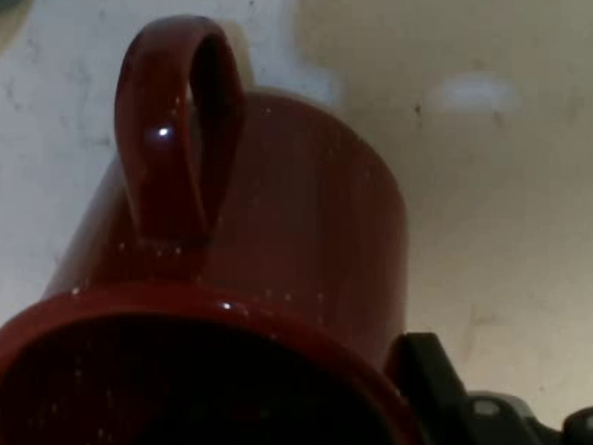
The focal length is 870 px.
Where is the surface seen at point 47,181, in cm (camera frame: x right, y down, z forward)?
(-8.0, -1.3, 27.6)

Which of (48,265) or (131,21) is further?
(48,265)

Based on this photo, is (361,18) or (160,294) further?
(361,18)

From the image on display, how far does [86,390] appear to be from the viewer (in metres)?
0.190

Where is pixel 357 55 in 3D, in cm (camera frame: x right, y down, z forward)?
(1.6, -4.6, 24.1)

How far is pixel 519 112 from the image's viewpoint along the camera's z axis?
0.783 feet

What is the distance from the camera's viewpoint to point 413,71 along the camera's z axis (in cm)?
24.0

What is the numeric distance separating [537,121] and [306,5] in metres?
0.069

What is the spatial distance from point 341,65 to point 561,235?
7.7 cm

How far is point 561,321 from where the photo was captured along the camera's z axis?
0.846 ft

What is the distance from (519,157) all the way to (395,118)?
0.114 ft

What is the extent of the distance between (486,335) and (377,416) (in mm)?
127

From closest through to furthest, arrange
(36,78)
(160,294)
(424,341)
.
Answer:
(160,294) → (424,341) → (36,78)

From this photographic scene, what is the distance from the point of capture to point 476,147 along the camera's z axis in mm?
244

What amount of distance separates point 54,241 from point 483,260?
13.6 cm

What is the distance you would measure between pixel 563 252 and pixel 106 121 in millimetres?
138

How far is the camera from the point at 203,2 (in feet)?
0.803

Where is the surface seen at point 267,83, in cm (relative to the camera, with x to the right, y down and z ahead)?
(-0.8, -4.0, 24.9)

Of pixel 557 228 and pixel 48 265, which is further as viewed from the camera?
pixel 48 265

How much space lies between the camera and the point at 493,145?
0.243 m

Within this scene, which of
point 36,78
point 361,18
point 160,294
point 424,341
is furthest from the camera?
point 36,78

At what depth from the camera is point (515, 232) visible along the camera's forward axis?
251 millimetres

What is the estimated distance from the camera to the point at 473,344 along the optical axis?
266 millimetres
